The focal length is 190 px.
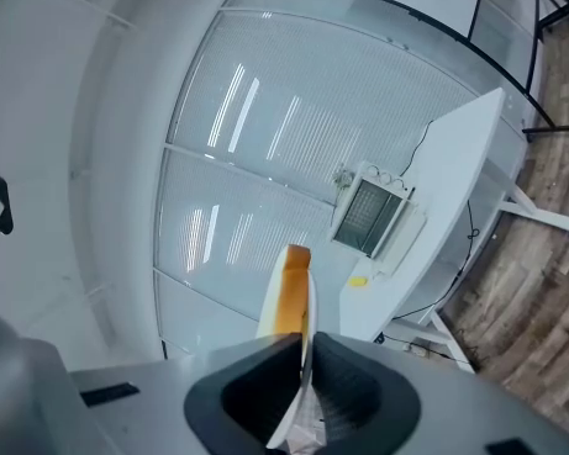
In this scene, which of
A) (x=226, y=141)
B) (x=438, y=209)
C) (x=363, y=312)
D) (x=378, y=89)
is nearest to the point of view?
(x=438, y=209)

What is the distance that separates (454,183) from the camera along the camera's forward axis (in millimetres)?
430

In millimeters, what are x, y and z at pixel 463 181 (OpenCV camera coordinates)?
(502, -141, 388)

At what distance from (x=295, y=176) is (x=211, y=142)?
0.65 m

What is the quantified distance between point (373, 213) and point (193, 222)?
128.9 centimetres

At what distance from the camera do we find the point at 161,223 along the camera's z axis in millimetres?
1532

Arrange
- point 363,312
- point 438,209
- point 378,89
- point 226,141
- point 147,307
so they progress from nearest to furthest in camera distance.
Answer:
point 438,209 → point 363,312 → point 378,89 → point 226,141 → point 147,307

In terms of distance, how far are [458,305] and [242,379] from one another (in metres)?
1.49

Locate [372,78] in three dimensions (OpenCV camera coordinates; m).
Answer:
(0.483, -0.884, 0.861)

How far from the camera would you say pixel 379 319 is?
22.21 inches

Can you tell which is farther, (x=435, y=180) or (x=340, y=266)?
(x=340, y=266)

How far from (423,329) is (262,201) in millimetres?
1260

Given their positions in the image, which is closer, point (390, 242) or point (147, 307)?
point (390, 242)

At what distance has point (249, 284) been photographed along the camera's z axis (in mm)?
1412

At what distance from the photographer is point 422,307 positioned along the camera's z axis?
1065mm

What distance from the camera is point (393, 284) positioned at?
590mm

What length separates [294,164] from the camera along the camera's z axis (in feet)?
3.64

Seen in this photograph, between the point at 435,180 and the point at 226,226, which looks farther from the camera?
the point at 226,226

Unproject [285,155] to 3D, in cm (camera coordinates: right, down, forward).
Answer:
(0.3, -43.9, 111.2)

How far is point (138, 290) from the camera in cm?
186.6

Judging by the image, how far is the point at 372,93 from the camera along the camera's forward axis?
88.4 cm

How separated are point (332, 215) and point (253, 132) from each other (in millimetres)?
724

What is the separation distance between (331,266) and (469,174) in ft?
3.10
